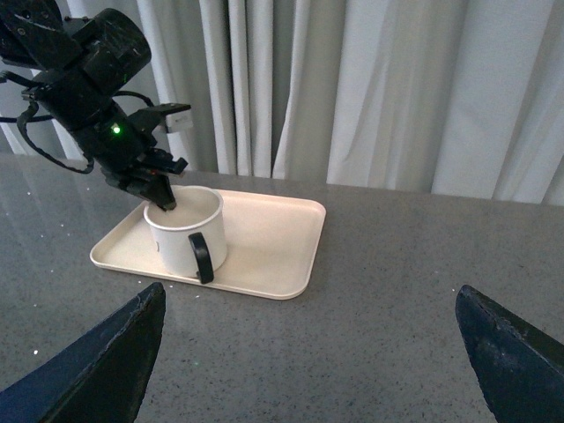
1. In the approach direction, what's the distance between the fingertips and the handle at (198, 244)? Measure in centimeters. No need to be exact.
around 25 centimeters
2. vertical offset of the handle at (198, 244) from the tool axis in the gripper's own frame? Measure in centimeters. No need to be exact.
down by 16 centimeters
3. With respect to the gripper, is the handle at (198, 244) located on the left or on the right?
left
